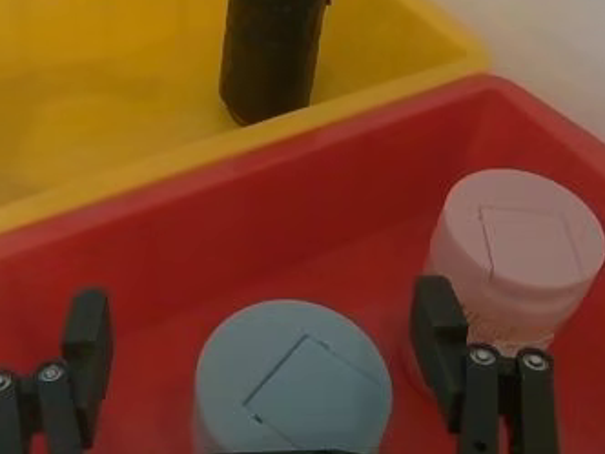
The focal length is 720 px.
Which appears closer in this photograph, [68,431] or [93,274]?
[68,431]

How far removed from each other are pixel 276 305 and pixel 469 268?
62 millimetres

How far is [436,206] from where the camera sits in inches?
13.04

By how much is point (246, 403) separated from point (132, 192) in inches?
3.52

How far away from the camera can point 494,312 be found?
22.3 centimetres

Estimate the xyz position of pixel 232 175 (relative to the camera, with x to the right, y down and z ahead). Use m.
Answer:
(-0.025, -0.018, 0.247)

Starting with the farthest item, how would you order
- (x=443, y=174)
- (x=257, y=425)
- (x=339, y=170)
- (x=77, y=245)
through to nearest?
1. (x=443, y=174)
2. (x=339, y=170)
3. (x=77, y=245)
4. (x=257, y=425)

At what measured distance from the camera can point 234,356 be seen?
7.25 inches

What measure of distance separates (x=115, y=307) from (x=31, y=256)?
0.046 metres

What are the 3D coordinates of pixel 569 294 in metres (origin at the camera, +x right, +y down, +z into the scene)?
(0.077, 0.019, 0.217)

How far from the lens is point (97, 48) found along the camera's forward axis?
379 millimetres

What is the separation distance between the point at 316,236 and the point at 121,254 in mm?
89

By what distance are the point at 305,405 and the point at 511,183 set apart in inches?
4.16

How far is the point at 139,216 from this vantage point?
232 mm

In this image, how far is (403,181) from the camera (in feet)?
1.003

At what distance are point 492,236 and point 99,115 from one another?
8.65 inches

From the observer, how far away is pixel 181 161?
246mm

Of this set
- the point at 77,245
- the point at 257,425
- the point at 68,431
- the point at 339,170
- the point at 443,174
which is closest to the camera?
the point at 68,431

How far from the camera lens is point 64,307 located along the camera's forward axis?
23.9 centimetres

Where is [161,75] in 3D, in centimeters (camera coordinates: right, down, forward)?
(-7.8, -8.3, 38.4)

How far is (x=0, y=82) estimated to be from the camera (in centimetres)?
36.1

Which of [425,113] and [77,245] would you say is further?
[425,113]

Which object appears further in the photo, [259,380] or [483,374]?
[259,380]
